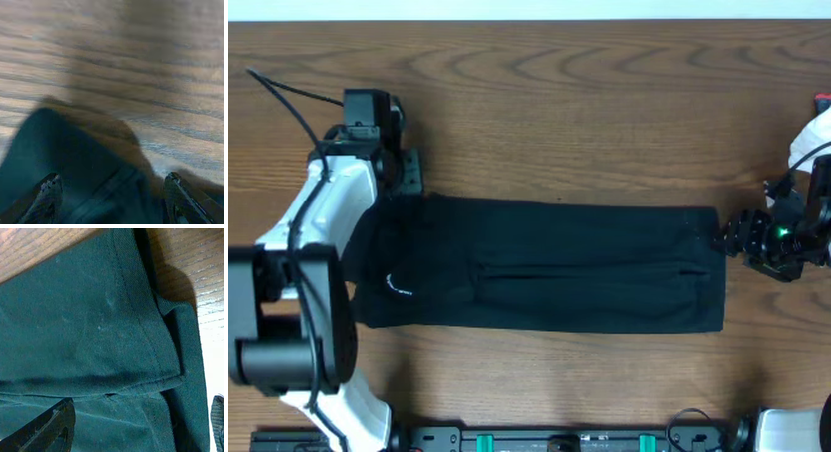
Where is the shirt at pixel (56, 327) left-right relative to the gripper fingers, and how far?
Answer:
The lateral move that lines the hand up with the shirt at pixel (56, 327) is 8.1 cm to the left.
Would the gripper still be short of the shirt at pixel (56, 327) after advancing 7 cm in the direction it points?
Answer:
Yes.
